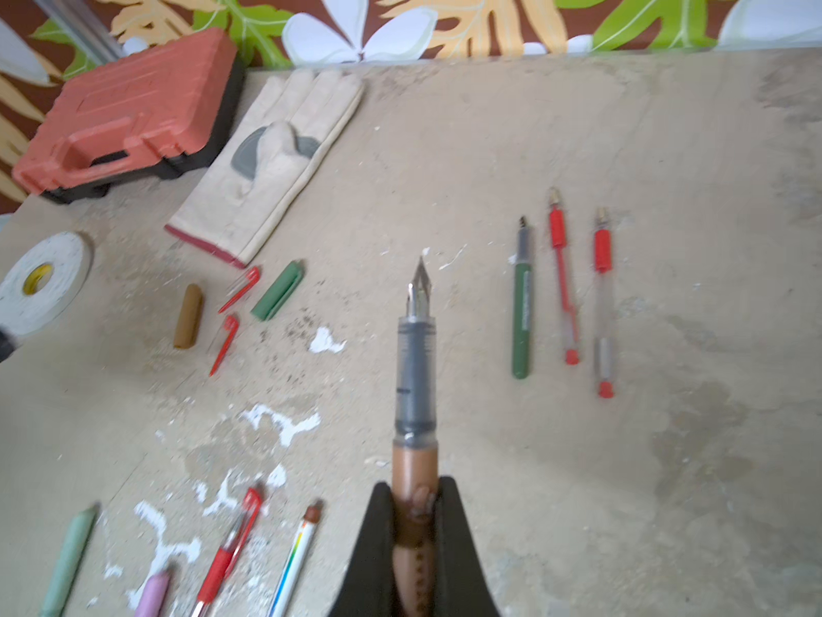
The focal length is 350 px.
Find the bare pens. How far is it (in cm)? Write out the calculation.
Pixel: (521, 304)
Endpoints: (520, 378), (525, 217)
Span in the image = √((525 − 520)² + (378 − 217)²) = 161 px
Physical span ≈ 12.2 cm
Depth = focal length × physical span / span in the image = 350 × 12.2 / 161 = 26.5 cm
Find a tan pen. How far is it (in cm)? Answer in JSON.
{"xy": [415, 347], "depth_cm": 8.9}
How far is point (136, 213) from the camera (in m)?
0.420
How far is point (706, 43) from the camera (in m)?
0.333
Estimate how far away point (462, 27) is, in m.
0.393
